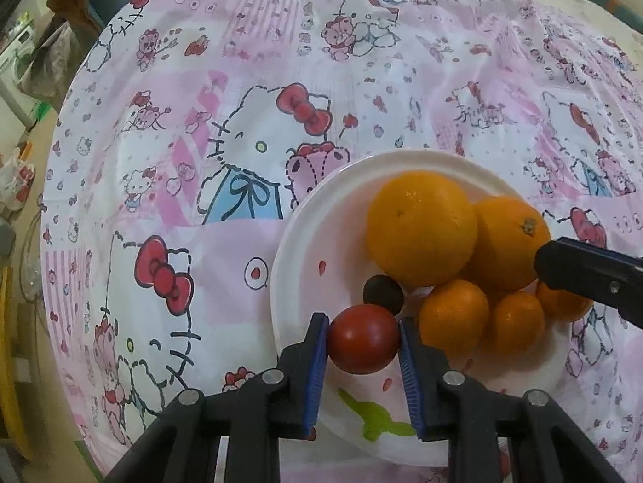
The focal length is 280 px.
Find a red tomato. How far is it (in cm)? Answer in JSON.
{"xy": [364, 338], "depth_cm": 10.5}
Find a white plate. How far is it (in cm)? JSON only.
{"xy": [323, 265], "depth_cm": 16.3}
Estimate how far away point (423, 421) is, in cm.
6.6
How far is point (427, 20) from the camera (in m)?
0.270
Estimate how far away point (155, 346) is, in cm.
11.7
